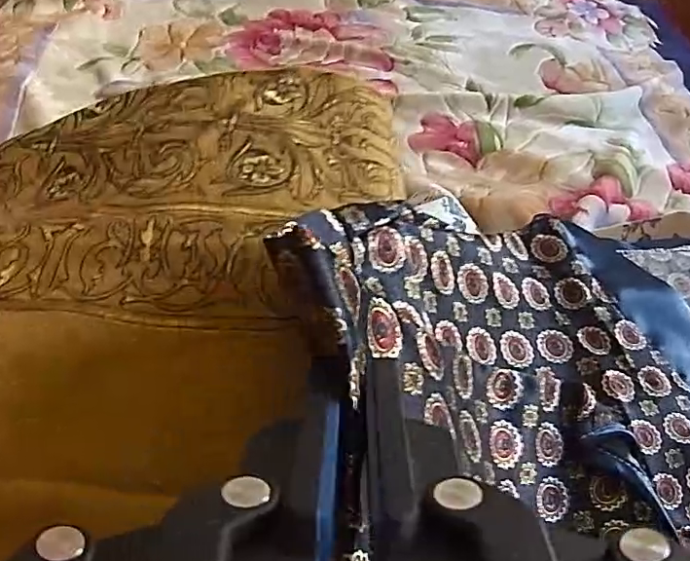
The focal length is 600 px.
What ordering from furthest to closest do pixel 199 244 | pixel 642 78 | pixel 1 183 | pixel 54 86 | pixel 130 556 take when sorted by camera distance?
pixel 642 78 > pixel 54 86 > pixel 1 183 > pixel 199 244 > pixel 130 556

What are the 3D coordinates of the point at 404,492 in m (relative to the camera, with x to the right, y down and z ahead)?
(0.008, 0.030, 0.081)

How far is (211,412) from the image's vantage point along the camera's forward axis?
12.8 centimetres

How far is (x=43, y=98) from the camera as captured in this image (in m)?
0.649

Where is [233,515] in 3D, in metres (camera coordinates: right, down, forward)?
(-0.015, 0.031, 0.074)

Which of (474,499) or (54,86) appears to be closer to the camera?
(474,499)

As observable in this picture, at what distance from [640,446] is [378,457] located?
142mm

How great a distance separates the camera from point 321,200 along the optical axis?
0.170 metres

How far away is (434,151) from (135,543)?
66.1cm

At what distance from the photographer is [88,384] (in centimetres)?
12.8

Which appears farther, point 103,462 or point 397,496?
point 103,462

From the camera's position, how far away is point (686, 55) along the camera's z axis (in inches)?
40.53

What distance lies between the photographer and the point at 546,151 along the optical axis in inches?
27.98

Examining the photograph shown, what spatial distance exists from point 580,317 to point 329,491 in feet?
0.536

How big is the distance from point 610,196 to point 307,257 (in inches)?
24.86

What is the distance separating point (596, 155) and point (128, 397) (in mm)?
724

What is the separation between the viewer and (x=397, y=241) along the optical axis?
16.1 cm

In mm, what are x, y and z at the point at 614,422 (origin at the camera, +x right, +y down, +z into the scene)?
(93, 50, 191)

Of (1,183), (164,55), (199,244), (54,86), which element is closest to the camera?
(199,244)

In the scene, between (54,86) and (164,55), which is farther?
(164,55)

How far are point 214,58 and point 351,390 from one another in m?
0.775

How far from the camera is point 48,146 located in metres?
0.191

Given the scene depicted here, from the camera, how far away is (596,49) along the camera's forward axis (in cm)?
96.4
